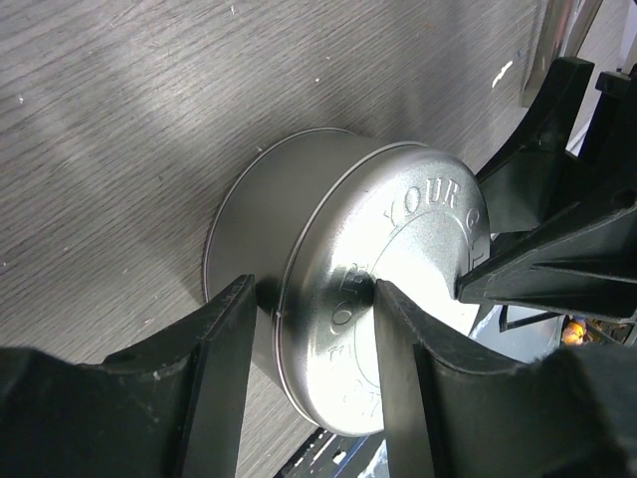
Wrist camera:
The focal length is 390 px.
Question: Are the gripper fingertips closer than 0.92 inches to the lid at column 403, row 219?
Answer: No.

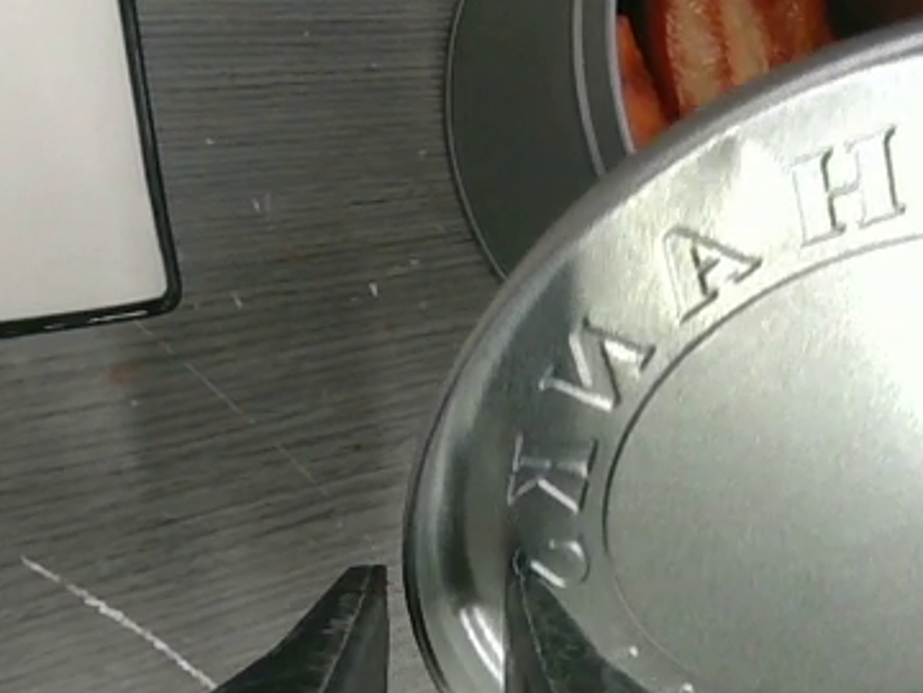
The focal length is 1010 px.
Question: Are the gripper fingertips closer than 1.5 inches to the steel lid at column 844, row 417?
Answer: No.

